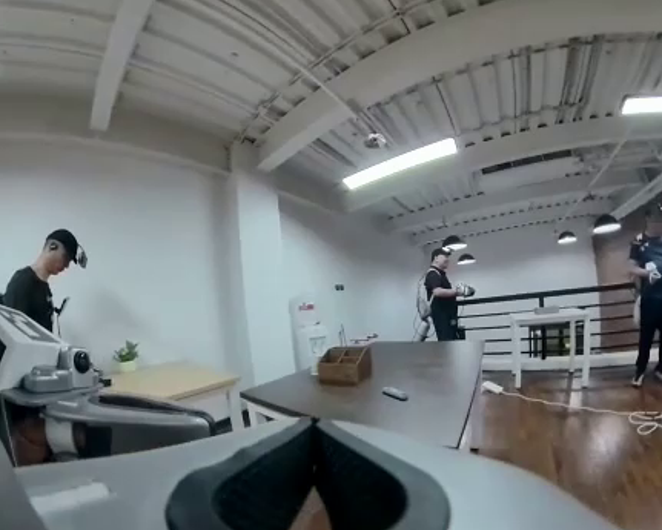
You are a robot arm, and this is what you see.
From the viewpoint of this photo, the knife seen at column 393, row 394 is 0.64 m away.
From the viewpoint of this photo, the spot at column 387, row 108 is 2.22 m away.
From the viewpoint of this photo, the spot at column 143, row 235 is 1.60 m away.
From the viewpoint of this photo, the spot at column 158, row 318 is 1.56 m away.
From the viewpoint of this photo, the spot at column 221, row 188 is 2.29 m away.
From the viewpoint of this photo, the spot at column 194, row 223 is 1.98 m away.
